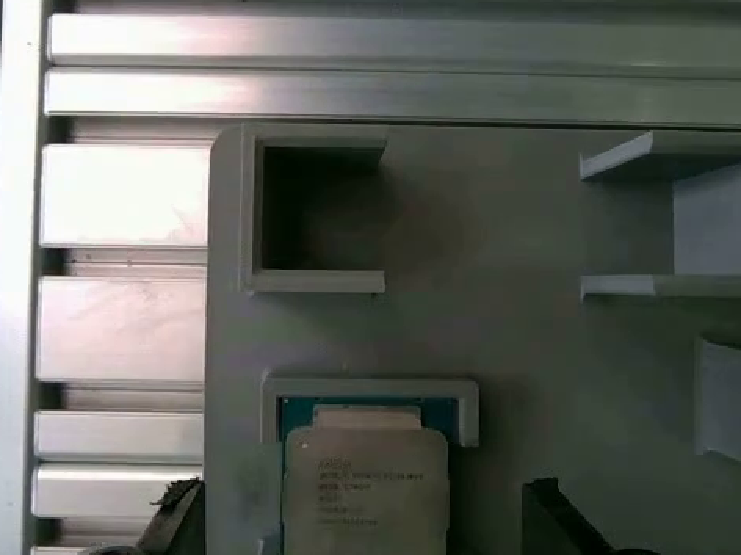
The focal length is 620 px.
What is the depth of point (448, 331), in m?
0.178
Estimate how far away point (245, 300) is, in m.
0.178
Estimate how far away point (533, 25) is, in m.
0.189
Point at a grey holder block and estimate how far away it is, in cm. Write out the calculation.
Pixel: (732, 217)
Opposite edges: (686, 134), (686, 295)
Apparent size = 295 - 134 = 161 px
Real size ~ 3.7 cm
Distance = focal length * real size / apparent size = 620 * 3.7 / 161 = 14.2 cm
